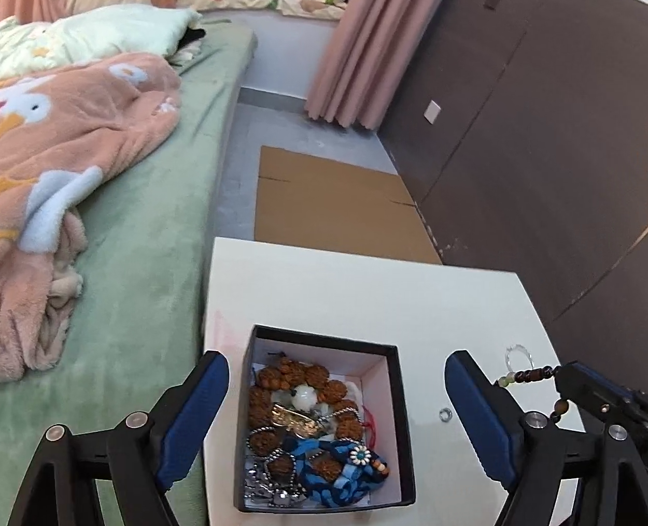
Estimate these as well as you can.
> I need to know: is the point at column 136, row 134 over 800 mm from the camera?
no
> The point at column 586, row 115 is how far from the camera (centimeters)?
55.8 cm from the camera.
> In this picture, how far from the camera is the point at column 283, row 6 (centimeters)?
That's 114.1 cm.
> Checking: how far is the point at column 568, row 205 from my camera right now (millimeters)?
It's about 638 mm away.
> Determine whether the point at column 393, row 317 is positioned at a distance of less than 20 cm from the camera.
no
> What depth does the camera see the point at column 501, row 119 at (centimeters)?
Roughly 86.8 cm.
